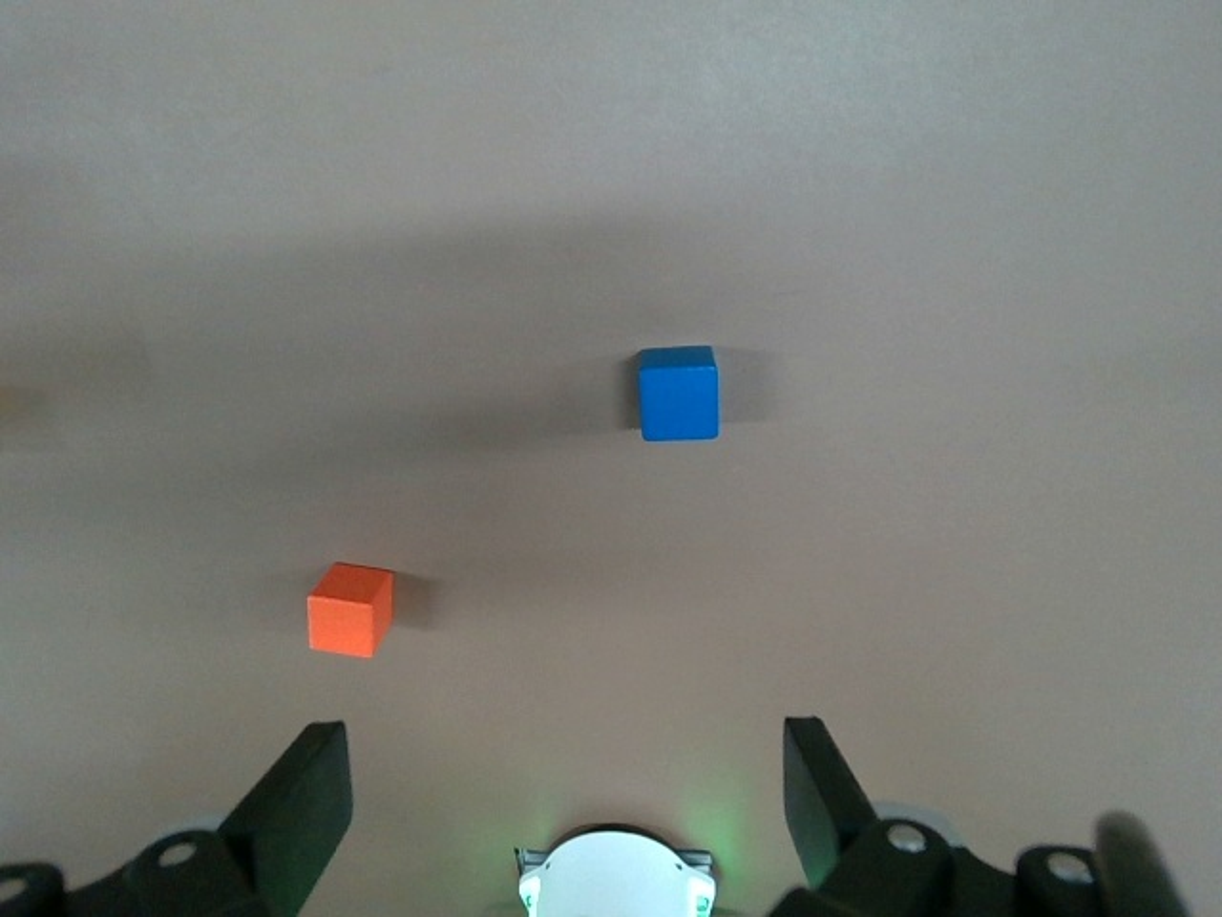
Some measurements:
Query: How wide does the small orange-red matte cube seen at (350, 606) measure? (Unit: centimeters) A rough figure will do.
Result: 6 centimetres
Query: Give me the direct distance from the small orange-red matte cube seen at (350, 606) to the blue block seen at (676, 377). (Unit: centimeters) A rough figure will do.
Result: 30 centimetres
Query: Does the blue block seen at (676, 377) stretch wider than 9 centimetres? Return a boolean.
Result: false
